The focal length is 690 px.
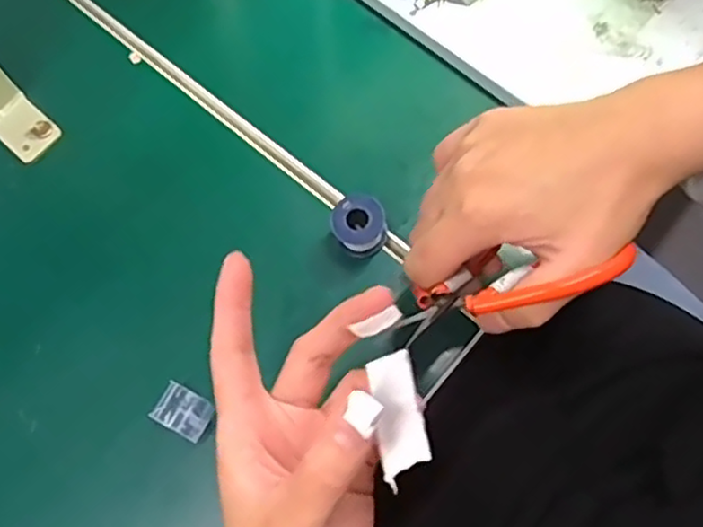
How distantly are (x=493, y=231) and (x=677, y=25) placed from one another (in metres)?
0.237

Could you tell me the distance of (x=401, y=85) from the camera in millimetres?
470

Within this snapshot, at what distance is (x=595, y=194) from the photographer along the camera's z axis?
0.274 meters

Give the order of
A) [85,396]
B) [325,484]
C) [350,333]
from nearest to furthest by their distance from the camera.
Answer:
[325,484], [350,333], [85,396]

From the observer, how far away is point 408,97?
46.5cm

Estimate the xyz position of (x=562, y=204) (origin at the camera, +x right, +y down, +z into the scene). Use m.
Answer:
(0.085, -0.024, 0.277)

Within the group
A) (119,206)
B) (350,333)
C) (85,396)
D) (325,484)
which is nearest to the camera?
(325,484)

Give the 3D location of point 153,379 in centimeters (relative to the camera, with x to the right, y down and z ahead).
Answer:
(-10.9, 6.3, 38.3)

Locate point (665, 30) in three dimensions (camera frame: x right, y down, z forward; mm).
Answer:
(193, -143, 418)

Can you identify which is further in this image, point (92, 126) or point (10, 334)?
point (92, 126)

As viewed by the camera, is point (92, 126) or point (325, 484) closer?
point (325, 484)

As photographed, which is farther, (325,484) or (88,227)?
(88,227)

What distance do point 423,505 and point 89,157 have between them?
0.355 metres

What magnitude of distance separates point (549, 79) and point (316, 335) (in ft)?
0.769

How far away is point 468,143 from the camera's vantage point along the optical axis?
0.306m

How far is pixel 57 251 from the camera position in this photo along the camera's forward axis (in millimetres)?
408

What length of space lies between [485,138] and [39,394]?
0.892 feet

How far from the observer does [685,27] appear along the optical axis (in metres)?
0.419

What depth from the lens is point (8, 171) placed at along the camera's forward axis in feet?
1.394

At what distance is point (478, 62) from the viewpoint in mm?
421

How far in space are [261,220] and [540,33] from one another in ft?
0.682

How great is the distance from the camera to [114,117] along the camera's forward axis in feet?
1.429

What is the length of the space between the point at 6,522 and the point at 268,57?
33.9 centimetres
